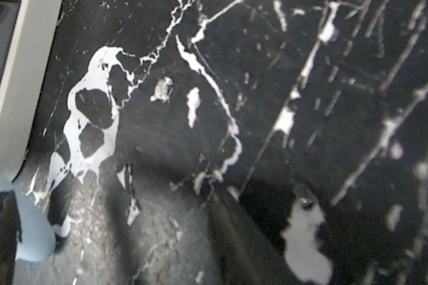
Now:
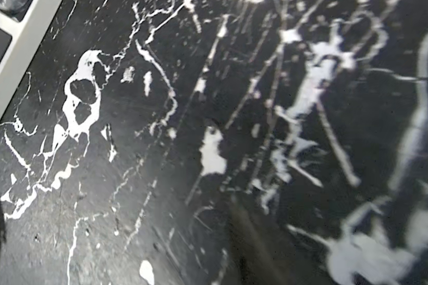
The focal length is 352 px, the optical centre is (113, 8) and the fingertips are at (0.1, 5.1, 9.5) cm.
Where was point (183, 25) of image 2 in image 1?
[256, 17]
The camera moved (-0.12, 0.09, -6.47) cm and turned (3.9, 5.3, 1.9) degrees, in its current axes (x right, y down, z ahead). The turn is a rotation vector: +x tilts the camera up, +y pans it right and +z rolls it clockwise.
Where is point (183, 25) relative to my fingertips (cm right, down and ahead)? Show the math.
In image 1: (256, 17)
Lens distortion: small
Corrected for the turn = (256, 17) rotated by (-3.9, -5.3, -1.9) degrees = (220, 36)
Disparity in x = 220 - 183 = 37 px
Pixels from centre = 220 - 113 = 107 px
Depth = (focal length * move right - pixels from centre * move ahead) / disparity = (352 * (-0.12) - 107 * (-6.47)) / 37 = (-42.24 - (-692.29)) / 37 = 650.05 / 37 = 17.6 cm
Right of the camera = (x - centre x) * depth / focal length = (183 - 113) * 17.6 / 352 = 3.5 cm
Down from the camera = (y - centre y) * depth / focal length = (25 - 8) * 17.6 / 352 = 0.9 cm
From the fingertips = (right, down, depth) - fingertips = (3.5, 0.9, 17.6) - (0.1, 5.1, 9.5) = (3.4, -4.2, 8.1) cm
If I closed now, would that point be between the fingertips? no
